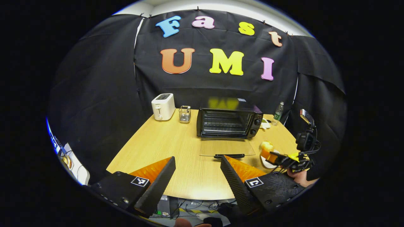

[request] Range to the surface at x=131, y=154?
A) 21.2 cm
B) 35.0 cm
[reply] B
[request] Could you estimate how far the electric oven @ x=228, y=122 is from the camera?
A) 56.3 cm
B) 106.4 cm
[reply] A
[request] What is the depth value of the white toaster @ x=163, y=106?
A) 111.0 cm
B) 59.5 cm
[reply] B
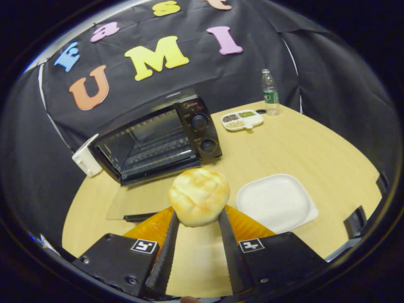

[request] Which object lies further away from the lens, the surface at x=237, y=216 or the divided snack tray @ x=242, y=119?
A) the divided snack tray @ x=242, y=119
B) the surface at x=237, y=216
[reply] A
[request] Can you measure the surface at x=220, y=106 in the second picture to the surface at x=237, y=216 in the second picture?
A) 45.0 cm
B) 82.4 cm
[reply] B
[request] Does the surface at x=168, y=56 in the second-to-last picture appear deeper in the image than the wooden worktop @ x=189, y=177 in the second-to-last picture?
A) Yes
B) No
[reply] A
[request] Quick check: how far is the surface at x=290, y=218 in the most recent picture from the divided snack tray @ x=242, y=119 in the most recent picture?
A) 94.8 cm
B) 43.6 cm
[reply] B
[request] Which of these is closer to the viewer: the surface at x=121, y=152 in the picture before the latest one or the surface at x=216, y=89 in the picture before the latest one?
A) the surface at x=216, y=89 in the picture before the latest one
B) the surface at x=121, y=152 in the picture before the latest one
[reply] B
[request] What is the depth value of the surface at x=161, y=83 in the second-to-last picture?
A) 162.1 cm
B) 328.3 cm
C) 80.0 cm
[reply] C
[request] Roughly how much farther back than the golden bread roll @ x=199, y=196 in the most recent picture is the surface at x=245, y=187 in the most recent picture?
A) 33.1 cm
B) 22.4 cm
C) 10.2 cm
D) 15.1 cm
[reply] D
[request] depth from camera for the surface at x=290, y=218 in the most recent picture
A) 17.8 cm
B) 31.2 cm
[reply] A
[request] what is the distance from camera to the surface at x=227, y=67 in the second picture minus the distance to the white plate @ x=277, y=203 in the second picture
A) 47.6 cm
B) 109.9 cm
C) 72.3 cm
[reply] A
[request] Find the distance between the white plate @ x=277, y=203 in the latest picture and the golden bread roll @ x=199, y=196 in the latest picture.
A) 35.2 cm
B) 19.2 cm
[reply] B
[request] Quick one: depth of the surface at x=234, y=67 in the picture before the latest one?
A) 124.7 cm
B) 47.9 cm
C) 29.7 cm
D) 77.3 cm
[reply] D
